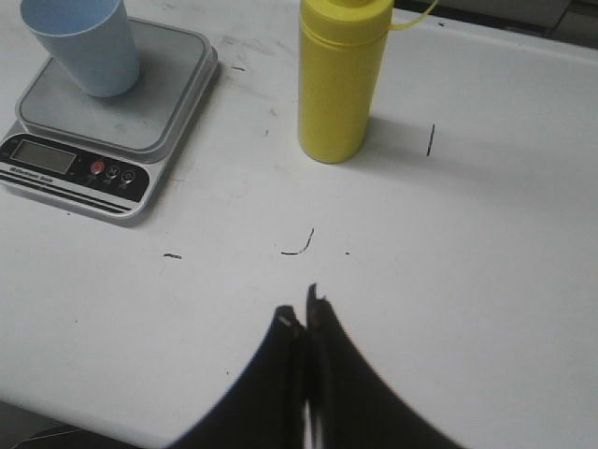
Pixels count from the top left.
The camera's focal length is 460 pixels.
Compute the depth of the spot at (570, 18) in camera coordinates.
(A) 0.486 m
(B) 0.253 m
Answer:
A
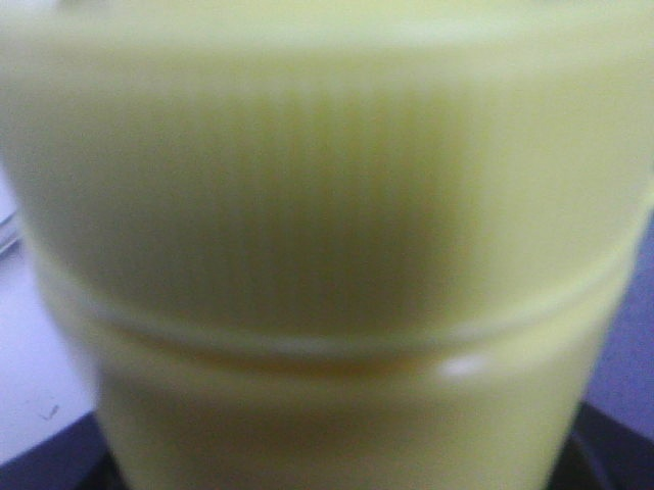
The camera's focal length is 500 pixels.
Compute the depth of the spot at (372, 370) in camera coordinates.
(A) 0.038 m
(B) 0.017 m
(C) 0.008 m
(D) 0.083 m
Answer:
D
